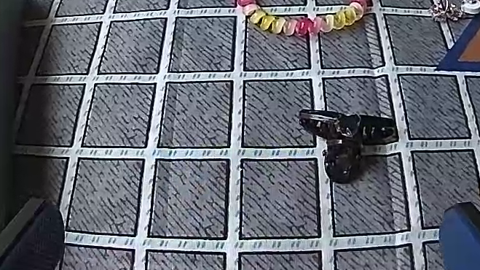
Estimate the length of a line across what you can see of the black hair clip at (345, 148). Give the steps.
Actual size ≈ 3.0 cm
Edges: (342, 182), (349, 114)
Apparent size = sqrt((349 - 342)^2 + (182 - 114)^2) = 68 px
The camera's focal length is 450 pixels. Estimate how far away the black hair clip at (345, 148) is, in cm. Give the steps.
Distance = focal length * actual size / apparent size = 450 * 3.0 / 68 = 19.9 cm
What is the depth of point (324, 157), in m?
0.197
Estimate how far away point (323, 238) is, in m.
0.175
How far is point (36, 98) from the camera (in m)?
0.221
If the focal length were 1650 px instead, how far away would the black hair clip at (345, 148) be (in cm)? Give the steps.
Distance = focal length * actual size / apparent size = 1650 * 3.0 / 68 = 72.8 cm
